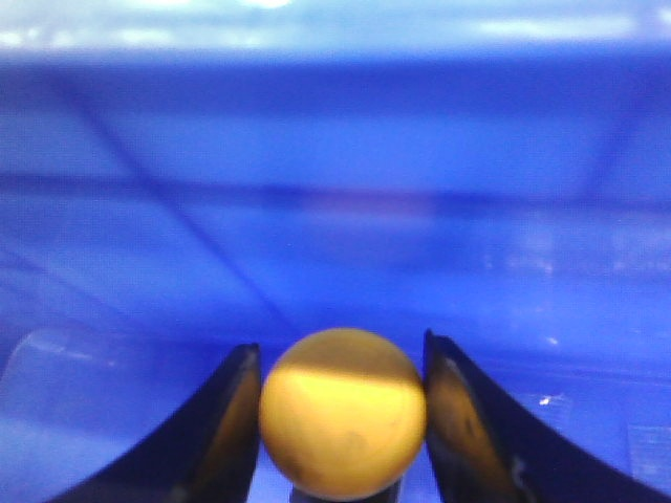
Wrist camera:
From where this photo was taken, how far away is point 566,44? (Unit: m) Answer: Approximately 0.051 metres.
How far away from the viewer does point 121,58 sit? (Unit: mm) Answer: Approximately 60 millimetres.
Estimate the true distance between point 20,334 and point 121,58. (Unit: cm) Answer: Approximately 19.0 centimetres.
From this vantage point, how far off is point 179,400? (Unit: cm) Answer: Approximately 19.2 centimetres.
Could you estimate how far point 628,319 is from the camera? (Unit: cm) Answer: Approximately 11.8 centimetres.
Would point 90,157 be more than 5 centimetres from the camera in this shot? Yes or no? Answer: Yes.
